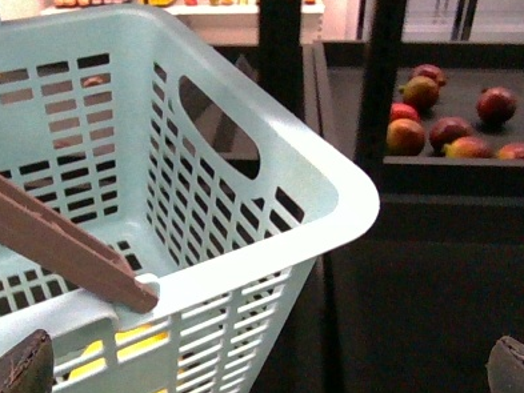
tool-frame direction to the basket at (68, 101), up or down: down
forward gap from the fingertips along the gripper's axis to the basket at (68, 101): 13.5 inches
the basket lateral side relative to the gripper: left
